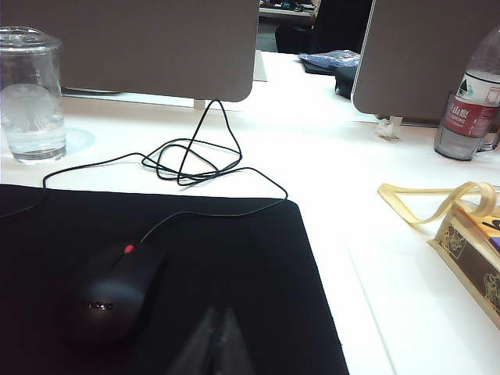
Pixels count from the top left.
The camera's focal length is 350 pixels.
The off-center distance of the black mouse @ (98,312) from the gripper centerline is four inches to the left.
